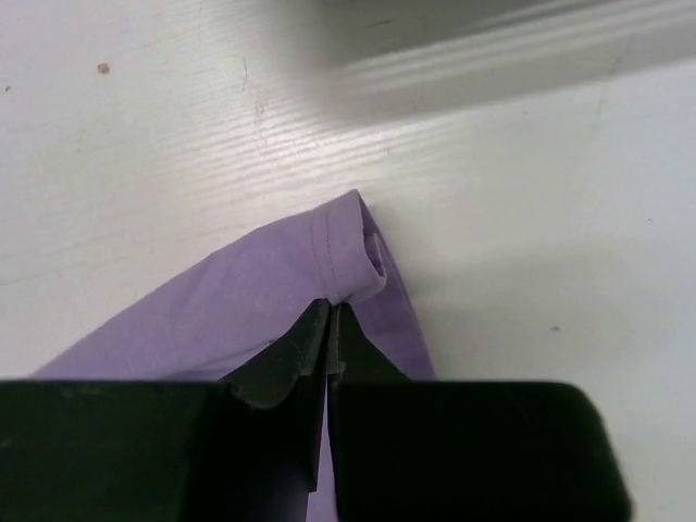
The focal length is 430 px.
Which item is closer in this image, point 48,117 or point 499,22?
point 499,22

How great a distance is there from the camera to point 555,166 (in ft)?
0.673

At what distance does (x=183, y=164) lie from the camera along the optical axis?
0.735ft

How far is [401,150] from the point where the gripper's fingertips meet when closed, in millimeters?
103

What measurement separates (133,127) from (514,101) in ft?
0.645

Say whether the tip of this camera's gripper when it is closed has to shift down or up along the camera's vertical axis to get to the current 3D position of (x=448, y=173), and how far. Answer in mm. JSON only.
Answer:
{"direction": "up", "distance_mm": 63}

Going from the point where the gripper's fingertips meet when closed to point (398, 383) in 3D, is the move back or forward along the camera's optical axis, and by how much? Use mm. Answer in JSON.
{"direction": "back", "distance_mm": 113}

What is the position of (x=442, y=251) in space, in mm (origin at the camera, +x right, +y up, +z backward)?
(47, 8, -215)

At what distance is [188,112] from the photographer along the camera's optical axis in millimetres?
221

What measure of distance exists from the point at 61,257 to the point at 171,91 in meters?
0.111

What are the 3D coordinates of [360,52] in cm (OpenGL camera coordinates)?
(0.6, 10.6, -20.9)

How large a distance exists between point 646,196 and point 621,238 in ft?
0.075

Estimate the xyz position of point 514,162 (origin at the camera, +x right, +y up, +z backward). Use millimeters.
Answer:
(81, 51, -207)

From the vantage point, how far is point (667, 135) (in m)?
0.199

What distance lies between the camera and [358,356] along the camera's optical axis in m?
0.096

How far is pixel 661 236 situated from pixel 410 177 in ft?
0.409

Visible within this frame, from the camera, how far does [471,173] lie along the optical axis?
0.687 ft

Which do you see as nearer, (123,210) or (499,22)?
(499,22)

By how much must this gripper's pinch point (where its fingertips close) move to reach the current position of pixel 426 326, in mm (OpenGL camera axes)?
(47, -14, -70)

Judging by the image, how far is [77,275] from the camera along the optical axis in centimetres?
23.6

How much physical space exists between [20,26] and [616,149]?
0.313 m

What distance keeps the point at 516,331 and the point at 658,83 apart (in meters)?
0.134

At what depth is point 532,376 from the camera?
0.710ft

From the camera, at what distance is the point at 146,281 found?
232 mm

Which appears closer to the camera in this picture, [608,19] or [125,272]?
[608,19]
